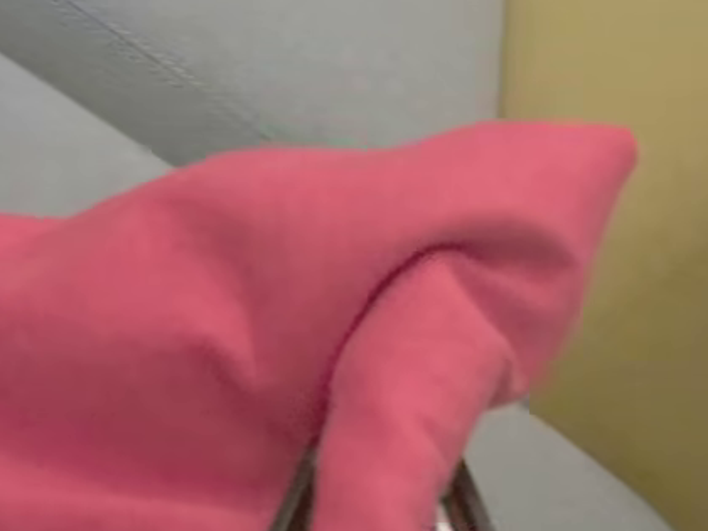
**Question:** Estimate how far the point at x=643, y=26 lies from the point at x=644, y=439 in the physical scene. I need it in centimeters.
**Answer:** 30.3 cm

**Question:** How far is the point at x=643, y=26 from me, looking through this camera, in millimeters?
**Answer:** 620 mm

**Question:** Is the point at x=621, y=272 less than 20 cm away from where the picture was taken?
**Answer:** no

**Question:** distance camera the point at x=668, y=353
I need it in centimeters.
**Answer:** 46.9 cm

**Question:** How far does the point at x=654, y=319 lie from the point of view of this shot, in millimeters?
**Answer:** 466 mm

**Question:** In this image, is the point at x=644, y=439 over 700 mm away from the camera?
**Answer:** no

